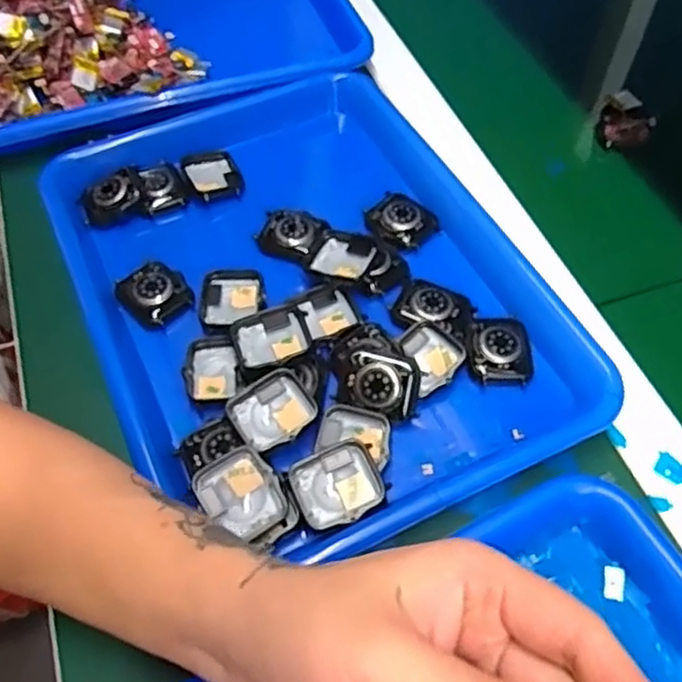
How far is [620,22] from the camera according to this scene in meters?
0.814

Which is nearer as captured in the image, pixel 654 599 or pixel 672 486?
pixel 654 599

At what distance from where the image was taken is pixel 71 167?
465 mm

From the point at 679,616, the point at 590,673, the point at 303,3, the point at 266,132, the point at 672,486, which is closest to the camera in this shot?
the point at 590,673

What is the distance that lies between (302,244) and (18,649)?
2.877 ft

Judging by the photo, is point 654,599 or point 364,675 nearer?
point 364,675

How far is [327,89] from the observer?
1.678ft

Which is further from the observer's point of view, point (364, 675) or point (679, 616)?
point (679, 616)

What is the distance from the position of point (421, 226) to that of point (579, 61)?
0.528 meters

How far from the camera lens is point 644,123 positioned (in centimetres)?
50.5

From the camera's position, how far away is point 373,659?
199 mm

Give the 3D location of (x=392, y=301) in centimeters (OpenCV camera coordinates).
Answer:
(3.2, -2.5, 42.4)

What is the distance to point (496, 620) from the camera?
0.699 feet

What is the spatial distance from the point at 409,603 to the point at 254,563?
0.196ft

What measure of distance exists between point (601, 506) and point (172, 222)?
32.5 cm

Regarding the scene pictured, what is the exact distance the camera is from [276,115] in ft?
1.667

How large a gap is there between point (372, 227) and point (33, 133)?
25.0 centimetres

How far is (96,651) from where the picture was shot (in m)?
0.305

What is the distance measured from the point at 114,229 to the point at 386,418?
0.234 meters

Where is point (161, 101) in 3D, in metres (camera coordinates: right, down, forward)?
(-0.129, -0.172, 0.493)

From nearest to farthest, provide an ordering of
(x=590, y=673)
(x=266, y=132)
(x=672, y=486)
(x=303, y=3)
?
(x=590, y=673)
(x=672, y=486)
(x=266, y=132)
(x=303, y=3)

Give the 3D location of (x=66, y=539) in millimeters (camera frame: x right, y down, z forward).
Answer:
(-109, 79, 272)

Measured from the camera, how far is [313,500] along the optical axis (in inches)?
13.56
